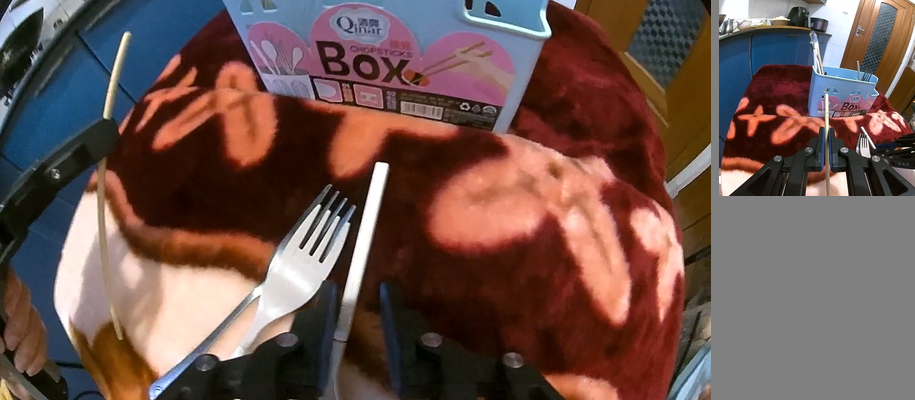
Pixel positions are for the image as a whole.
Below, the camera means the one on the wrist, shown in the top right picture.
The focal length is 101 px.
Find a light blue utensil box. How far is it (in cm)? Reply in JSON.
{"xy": [842, 96], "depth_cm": 22.0}
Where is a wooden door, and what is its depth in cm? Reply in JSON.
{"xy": [878, 41], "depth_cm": 109.0}
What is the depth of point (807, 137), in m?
0.19
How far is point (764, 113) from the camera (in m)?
0.22
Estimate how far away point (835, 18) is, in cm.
107.7
